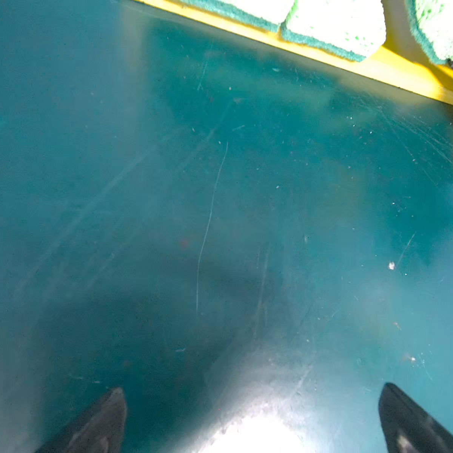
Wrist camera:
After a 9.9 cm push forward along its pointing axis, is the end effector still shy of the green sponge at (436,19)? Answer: yes
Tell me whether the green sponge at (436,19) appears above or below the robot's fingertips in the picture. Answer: above
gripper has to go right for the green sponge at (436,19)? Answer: yes
